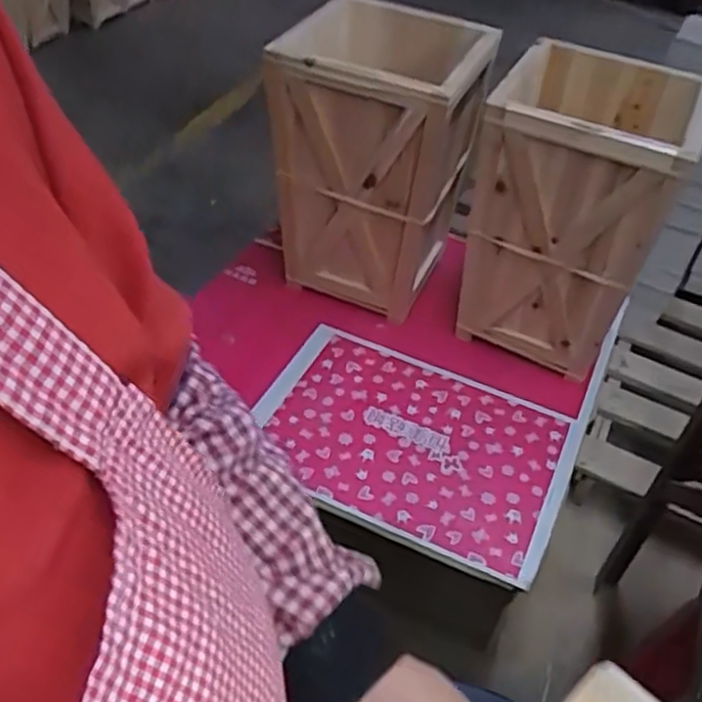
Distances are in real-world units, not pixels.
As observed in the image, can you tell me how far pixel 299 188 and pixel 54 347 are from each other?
2.802 feet

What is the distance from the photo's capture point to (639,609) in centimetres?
122.7

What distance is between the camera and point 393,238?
1016 mm

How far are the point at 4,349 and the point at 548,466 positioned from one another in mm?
837

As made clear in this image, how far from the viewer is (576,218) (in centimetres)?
90.2

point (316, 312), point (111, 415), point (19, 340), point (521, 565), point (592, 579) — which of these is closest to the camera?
point (19, 340)

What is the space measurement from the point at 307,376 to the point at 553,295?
36.1 cm

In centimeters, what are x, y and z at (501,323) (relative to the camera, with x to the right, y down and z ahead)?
(22.1, -4.1, 105.3)

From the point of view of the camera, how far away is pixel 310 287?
3.768 feet

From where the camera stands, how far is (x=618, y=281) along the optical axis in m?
0.919

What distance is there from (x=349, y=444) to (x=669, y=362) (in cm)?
102.9

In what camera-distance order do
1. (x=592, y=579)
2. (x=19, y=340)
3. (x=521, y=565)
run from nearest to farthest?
1. (x=19, y=340)
2. (x=521, y=565)
3. (x=592, y=579)

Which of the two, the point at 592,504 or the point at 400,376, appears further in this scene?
the point at 592,504

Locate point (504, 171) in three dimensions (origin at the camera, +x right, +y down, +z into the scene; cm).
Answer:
(19.0, -22.2, 89.4)

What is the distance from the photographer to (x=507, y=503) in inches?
35.25

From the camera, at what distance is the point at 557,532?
1.363m

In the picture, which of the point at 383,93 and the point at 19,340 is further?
the point at 383,93

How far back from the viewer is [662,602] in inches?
47.78

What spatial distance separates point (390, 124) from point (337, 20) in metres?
0.230

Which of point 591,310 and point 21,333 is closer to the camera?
point 21,333

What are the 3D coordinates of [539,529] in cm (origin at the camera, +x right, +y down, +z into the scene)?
(23.0, 21.8, 86.8)

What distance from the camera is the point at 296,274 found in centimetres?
113.9

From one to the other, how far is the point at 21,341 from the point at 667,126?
1017 millimetres
